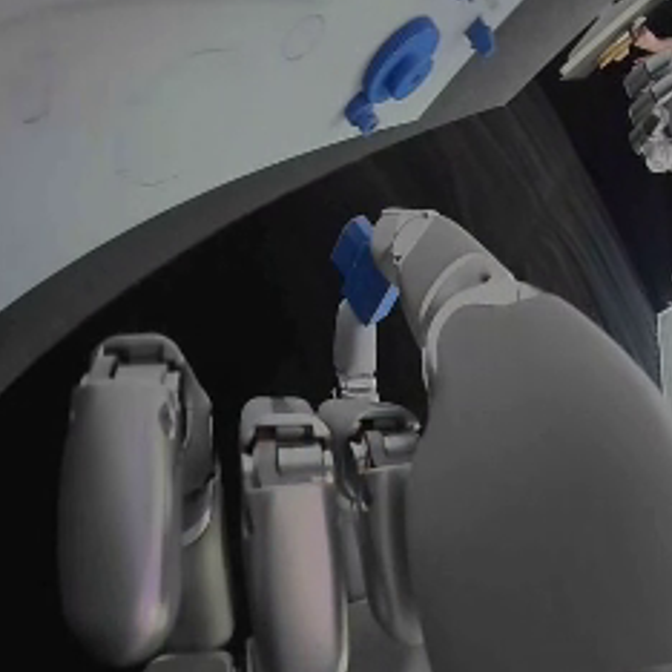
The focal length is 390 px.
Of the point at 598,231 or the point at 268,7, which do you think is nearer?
the point at 268,7

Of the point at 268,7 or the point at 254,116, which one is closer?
the point at 268,7

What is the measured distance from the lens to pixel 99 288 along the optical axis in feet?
0.677

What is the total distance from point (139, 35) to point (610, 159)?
2946 millimetres

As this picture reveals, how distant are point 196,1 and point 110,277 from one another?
0.457 feet

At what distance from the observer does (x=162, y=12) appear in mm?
105

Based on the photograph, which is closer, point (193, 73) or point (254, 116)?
point (193, 73)

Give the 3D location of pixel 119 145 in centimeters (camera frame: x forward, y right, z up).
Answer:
(13.6, -8.6, 5.8)

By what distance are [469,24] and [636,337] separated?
233.3 centimetres

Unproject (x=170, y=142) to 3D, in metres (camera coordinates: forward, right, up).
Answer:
(0.160, -0.075, 0.067)

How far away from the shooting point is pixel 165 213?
0.211 m

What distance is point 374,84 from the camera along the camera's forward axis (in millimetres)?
236

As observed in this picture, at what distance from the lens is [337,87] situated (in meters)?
0.230

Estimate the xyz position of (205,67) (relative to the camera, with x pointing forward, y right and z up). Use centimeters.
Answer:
(14.0, -5.5, 8.3)

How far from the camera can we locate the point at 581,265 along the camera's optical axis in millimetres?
1587

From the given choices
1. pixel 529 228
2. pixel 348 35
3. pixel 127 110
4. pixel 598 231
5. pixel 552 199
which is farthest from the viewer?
pixel 598 231

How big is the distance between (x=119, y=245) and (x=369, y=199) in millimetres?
680

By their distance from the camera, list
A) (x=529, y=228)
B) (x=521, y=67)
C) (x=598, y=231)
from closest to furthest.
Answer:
(x=521, y=67) → (x=529, y=228) → (x=598, y=231)

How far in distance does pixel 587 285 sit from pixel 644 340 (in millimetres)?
944

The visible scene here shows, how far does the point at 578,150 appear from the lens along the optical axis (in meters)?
2.218

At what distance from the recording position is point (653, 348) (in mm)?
2064

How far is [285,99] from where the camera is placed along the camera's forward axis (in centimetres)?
20.1

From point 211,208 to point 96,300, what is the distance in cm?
8.4
